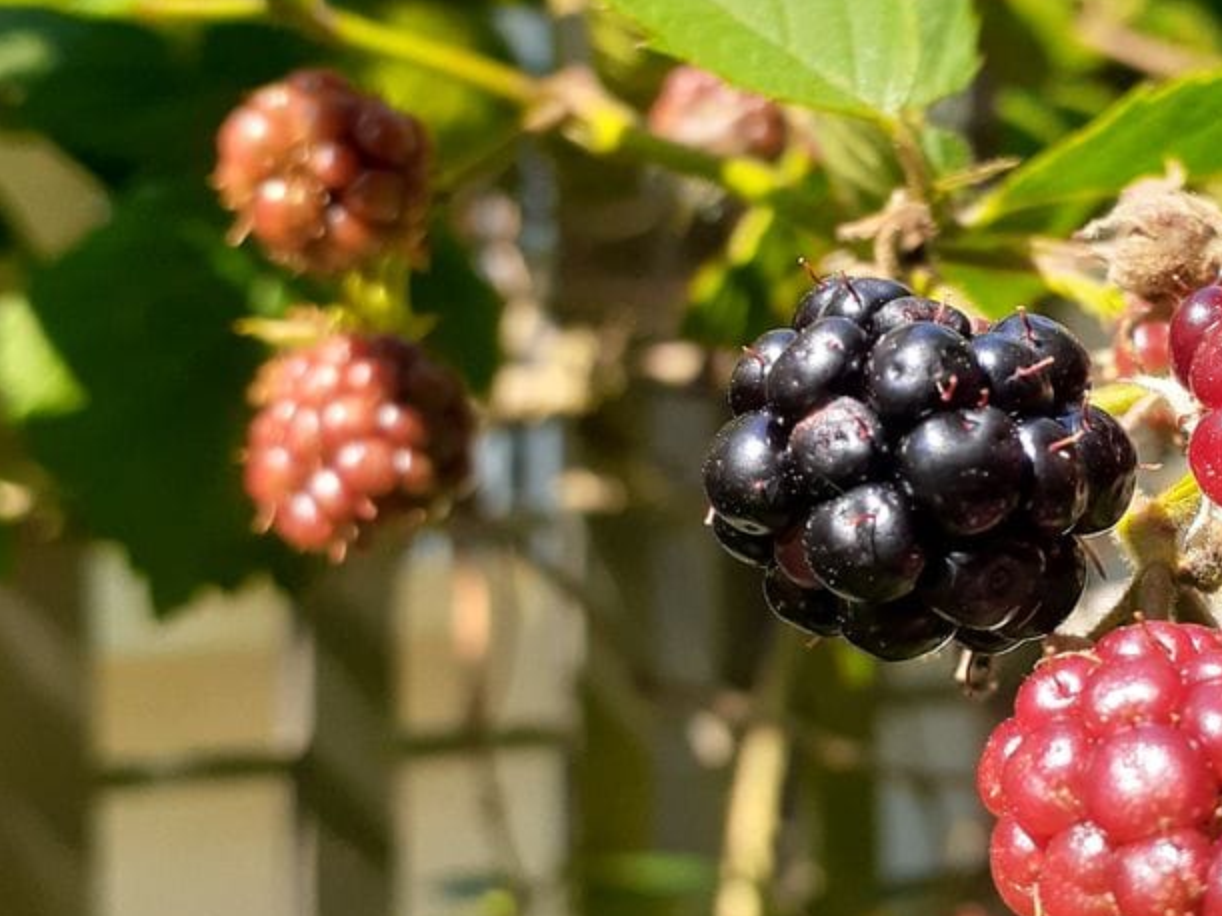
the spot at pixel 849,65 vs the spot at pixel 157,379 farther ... The spot at pixel 157,379
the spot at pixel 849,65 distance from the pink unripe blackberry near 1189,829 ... 5 centimetres
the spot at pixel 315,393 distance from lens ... 19 centimetres
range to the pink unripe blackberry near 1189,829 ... 14 centimetres
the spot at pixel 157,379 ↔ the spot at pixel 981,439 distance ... 9 centimetres
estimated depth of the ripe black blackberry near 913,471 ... 15 centimetres
